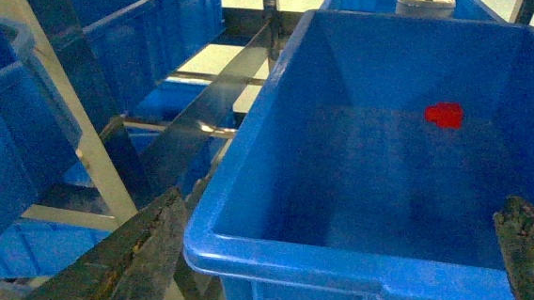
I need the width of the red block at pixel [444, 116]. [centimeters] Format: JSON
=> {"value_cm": 4.3}
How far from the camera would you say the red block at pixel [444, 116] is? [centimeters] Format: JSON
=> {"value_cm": 63.3}
